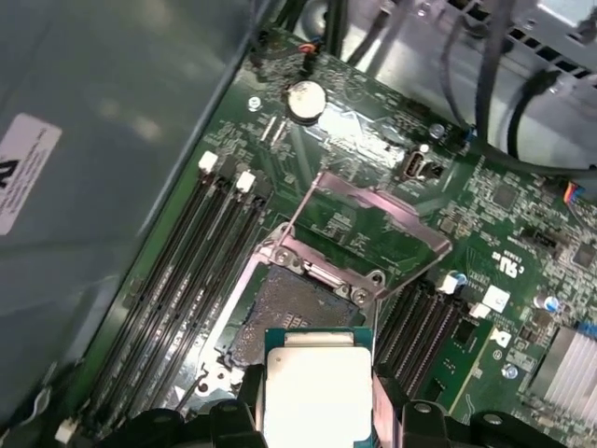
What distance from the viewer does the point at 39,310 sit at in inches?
5.18

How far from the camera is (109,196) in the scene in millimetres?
137

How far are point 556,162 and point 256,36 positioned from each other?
193 millimetres

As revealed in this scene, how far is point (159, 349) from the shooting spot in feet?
0.640

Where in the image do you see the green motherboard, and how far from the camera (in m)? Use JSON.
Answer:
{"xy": [485, 243], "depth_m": 0.208}

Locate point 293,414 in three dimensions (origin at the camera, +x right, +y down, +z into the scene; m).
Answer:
(-0.002, 0.074, 0.147)

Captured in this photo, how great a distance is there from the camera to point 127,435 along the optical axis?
0.093 meters

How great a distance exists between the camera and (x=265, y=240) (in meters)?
0.196

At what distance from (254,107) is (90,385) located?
17.0 cm

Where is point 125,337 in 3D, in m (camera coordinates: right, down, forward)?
(-0.091, 0.057, 0.194)

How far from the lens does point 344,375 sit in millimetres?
149

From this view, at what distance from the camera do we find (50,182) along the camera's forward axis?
99 millimetres

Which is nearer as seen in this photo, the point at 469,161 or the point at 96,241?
the point at 96,241

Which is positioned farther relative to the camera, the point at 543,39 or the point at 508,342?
the point at 508,342

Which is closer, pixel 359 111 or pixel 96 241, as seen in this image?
pixel 96 241

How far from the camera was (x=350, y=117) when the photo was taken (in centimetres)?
20.3

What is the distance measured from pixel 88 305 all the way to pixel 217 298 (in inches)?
2.43

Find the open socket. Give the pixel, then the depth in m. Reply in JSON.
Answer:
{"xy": [290, 313], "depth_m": 0.198}

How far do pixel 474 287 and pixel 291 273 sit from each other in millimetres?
104
